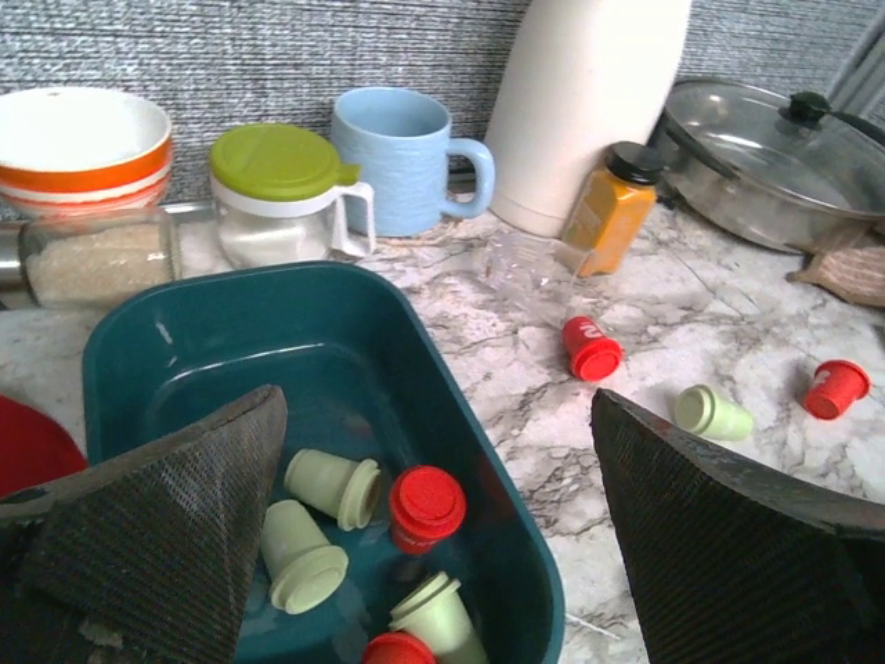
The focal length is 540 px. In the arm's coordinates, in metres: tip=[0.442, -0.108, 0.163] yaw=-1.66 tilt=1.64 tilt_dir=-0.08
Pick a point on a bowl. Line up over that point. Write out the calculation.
Bowl: pixel (85, 151)
Where the gripper would land: (367, 589)
Gap right in the picture ≈ -0.231 m
Gap up in the picture ≈ 0.267 m
Picture right, in the arm's axes = (cos(yaw), sin(yaw)) = (cos(-1.66), sin(-1.66)) = (-0.089, -0.996)
Picture up, in the arm's axes = (-sin(yaw), cos(yaw)) = (0.996, -0.089)
Move = gap right · picture right + gap up · picture up = -0.231 · (-0.089, -0.996) + 0.267 · (0.996, -0.089) = (0.286, 0.206) m
Target = tip + move = (0.442, -0.108) + (0.286, 0.206) = (0.728, 0.098) m
Distance to move = √(0.286² + 0.206²) = 0.352 m
Lined up before moving (within 0.02 m)? 0.352 ≥ 0.02, so no
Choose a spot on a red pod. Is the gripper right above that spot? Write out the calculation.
Red pod: pixel (429, 504)
Where the gripper would land: (367, 589)
Gap right in the picture ≈ 0.023 m
Gap up in the picture ≈ 0.027 m
Picture right, in the arm's axes = (cos(yaw), sin(yaw)) = (cos(-1.66), sin(-1.66)) = (-0.089, -0.996)
Picture up, in the arm's axes = (-sin(yaw), cos(yaw)) = (0.996, -0.089)
Move = gap right · picture right + gap up · picture up = 0.023 · (-0.089, -0.996) + 0.027 · (0.996, -0.089) = (0.025, -0.025) m
Target = tip + move = (0.442, -0.108) + (0.025, -0.025) = (0.467, -0.133) m
Distance to move = √(0.025² + (-0.025)²) = 0.035 m
Lined up (within 0.02 m)? 0.035 ≥ 0.02, so no
